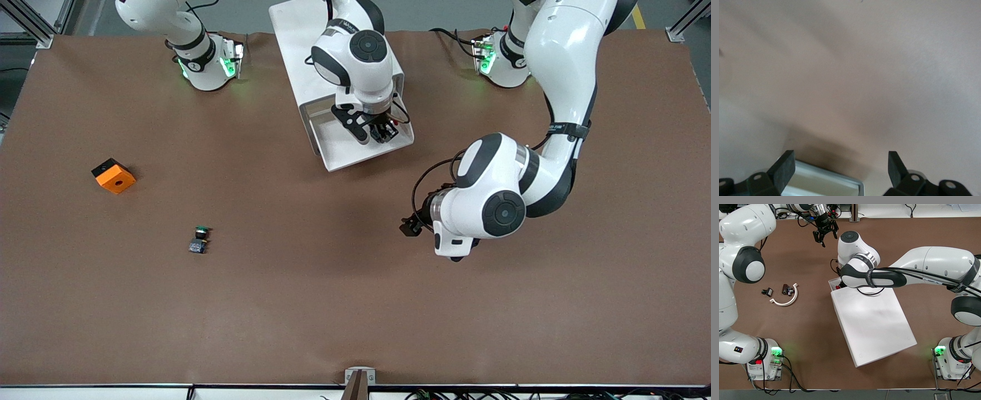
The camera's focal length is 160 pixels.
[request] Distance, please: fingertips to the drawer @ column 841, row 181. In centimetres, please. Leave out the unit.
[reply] 38.9
